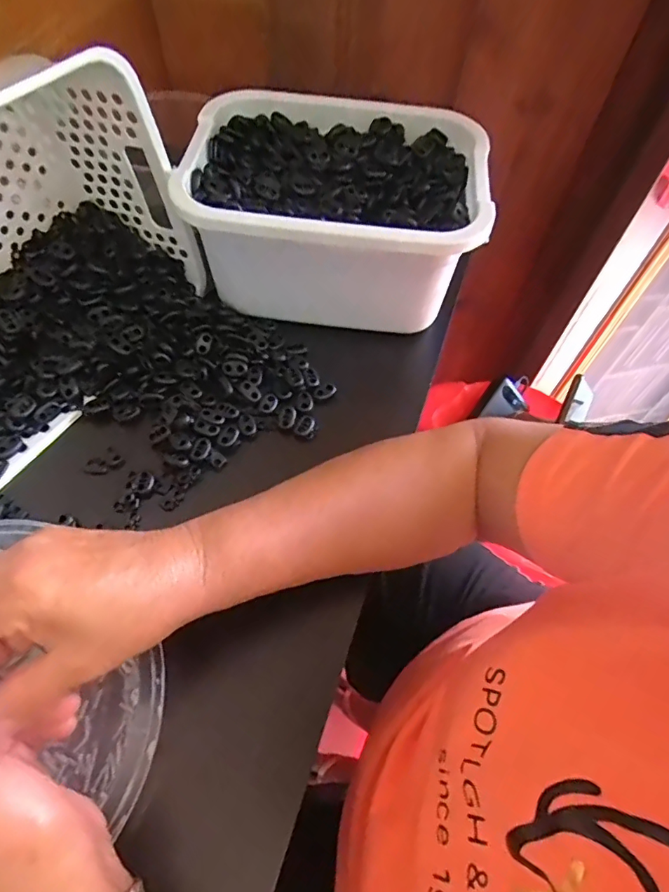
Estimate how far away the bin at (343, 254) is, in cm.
46.4
